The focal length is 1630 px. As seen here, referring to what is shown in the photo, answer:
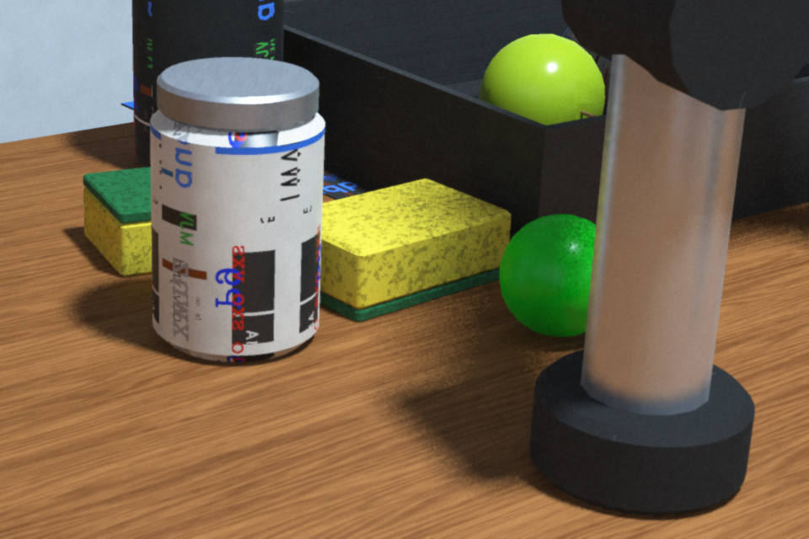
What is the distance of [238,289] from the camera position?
698mm

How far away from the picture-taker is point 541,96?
0.95 meters

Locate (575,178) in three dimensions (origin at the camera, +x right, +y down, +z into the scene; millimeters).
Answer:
(87, -46, 829)

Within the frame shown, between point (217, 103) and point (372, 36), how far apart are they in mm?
435

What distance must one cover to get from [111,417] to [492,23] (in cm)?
57.5

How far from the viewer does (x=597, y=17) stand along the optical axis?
0.57 metres

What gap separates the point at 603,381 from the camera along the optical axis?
0.61 m

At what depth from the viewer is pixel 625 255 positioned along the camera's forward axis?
59.2cm

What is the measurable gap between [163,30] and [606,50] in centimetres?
38.0

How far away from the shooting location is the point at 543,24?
118.6 centimetres

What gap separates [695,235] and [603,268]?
0.04 meters

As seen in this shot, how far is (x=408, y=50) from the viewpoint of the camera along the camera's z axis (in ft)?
3.66

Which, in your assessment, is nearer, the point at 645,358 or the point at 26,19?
the point at 645,358

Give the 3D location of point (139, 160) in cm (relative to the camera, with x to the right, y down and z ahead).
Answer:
(-15.4, -6.3, 94.6)

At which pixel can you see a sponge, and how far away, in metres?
(407, 248), 0.769 metres

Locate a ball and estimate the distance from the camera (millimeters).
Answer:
[549, 274], 726 millimeters

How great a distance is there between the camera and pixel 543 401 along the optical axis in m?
0.62

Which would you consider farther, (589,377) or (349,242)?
(349,242)

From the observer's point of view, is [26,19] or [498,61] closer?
[498,61]
